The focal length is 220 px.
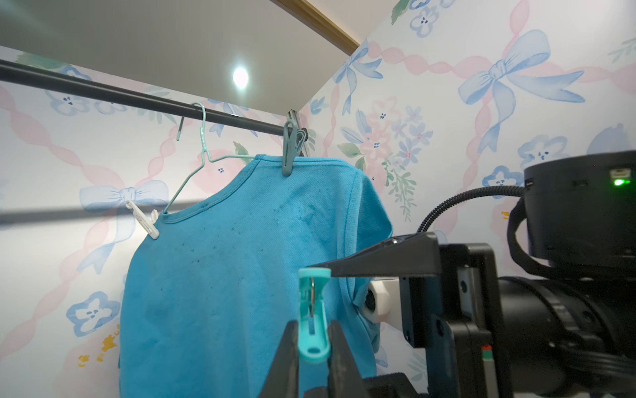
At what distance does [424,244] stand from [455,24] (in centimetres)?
61.2

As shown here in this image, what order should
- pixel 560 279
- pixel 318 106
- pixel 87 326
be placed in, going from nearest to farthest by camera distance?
pixel 560 279 < pixel 87 326 < pixel 318 106

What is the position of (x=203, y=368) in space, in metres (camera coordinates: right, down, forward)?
(-0.139, 0.197, 0.283)

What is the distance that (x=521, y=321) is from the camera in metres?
0.115

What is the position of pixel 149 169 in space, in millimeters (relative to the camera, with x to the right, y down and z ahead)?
(-375, -71, 509)

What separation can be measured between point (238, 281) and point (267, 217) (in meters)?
0.080

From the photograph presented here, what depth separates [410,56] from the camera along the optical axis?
572 mm

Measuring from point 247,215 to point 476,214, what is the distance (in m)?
0.498

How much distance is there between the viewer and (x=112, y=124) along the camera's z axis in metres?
0.490

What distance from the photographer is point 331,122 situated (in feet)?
2.550

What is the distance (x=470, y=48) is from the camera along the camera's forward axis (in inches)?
19.06

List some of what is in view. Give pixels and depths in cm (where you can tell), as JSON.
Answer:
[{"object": "grey-green clothespin", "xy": [290, 148], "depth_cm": 26.3}, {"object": "white clothespin", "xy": [145, 220]}, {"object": "teal clothespin", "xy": [312, 310], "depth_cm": 9.6}]

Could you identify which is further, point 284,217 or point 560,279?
point 284,217

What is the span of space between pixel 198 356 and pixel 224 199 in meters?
0.192

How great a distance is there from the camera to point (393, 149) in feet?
2.041

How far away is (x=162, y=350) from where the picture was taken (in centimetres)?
29.5

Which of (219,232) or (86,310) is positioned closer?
(219,232)

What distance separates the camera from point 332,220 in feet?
0.823
